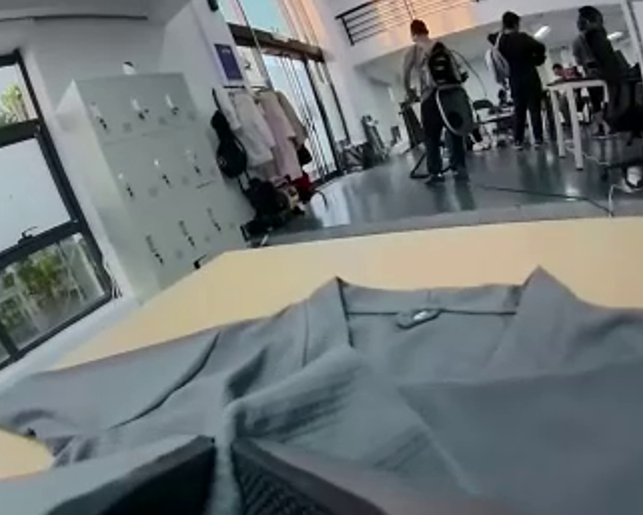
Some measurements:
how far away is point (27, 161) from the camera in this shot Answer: Estimated at 58.2 in.
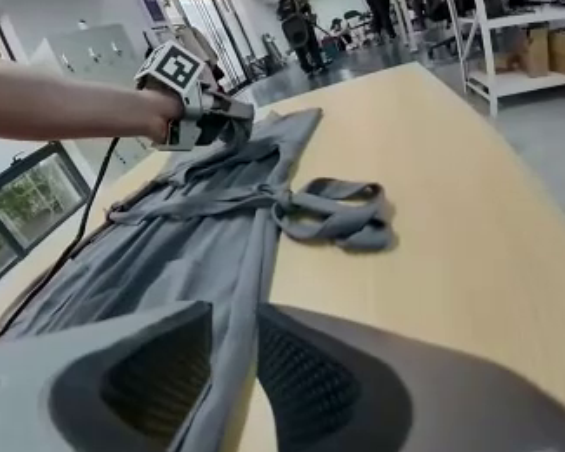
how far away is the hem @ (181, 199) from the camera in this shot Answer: Estimated at 15.6 in.
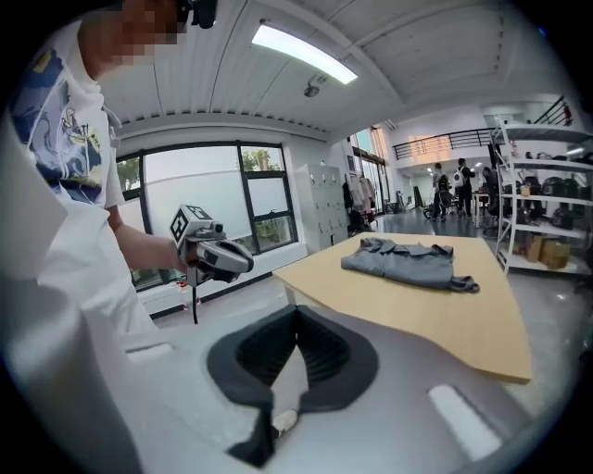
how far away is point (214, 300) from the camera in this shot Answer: Estimated at 73.0 in.
